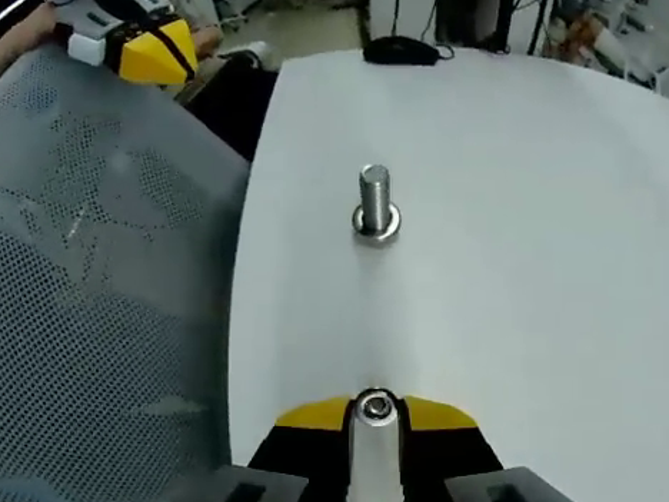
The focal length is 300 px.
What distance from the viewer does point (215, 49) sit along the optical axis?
70.5cm

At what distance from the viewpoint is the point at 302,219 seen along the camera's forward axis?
257mm

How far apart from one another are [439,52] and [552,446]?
0.525 metres

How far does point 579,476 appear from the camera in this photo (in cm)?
11.4

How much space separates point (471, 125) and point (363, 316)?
0.242 m

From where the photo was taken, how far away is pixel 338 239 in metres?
0.241

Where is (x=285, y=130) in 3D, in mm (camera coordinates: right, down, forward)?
(-58, -138, 326)

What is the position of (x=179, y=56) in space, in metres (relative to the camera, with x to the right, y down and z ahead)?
(-0.100, -0.123, 0.143)

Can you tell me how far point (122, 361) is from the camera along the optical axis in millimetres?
159

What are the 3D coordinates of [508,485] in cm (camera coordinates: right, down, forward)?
(3.8, 5.3, 4.4)

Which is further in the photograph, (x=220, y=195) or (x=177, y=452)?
(x=220, y=195)

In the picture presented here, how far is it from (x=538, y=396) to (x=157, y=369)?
272 millimetres

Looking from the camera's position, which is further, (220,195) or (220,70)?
(220,70)

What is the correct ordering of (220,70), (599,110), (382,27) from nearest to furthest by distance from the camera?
(599,110) → (220,70) → (382,27)

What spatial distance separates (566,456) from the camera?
12.6 cm

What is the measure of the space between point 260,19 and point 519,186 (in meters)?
4.389

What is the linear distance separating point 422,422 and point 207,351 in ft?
0.660

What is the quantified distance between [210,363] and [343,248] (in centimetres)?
14.7

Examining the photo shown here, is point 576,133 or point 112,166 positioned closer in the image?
point 112,166

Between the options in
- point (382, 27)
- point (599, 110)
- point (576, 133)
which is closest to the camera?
point (576, 133)

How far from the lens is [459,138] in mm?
282

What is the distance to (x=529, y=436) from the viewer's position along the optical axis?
14.3 centimetres

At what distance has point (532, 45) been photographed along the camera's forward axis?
1.288 m
